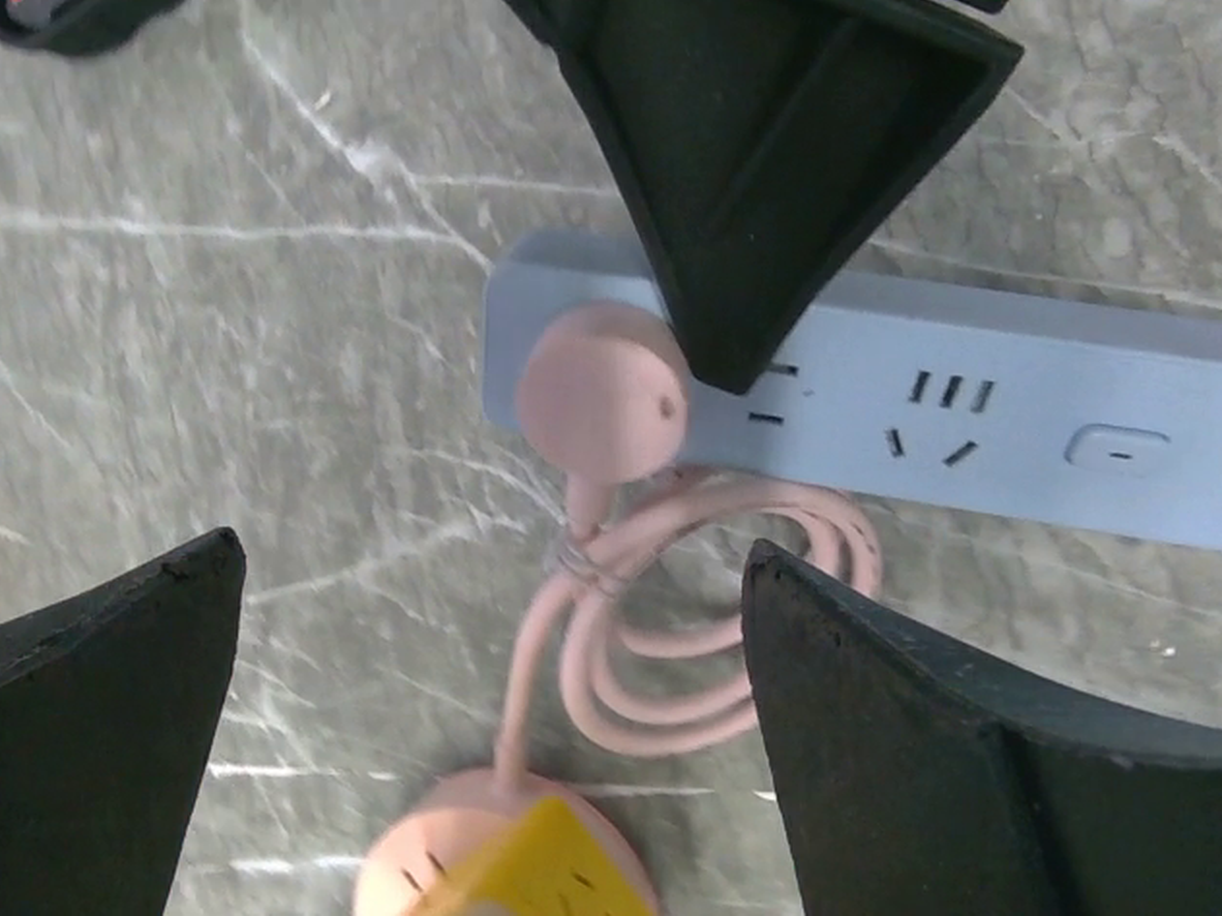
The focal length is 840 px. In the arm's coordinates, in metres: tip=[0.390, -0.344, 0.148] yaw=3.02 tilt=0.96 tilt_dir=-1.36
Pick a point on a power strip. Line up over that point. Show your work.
Power strip: pixel (1112, 421)
Where the gripper would land: (586, 533)
Offset right in the picture: about 0.106 m
Offset up in the picture: about 0.026 m
Picture right, in the arm's axes = (cos(yaw), sin(yaw)) = (cos(3.02), sin(3.02)) = (-0.993, 0.121)
Picture up, in the arm's axes = (-sin(yaw), cos(yaw)) = (-0.121, -0.993)
Move = offset right * picture right + offset up * picture up = 0.106 * (-0.993, 0.121) + 0.026 * (-0.121, -0.993) = (-0.108, -0.013) m
Target = tip + move = (0.390, -0.344) + (-0.108, -0.013) = (0.282, -0.357) m
Length of the move = sqrt((-0.108)^2 + (-0.013)^2) = 0.109 m
Lined up before the move (within 0.02 m)? 0.109 >= 0.02, so no
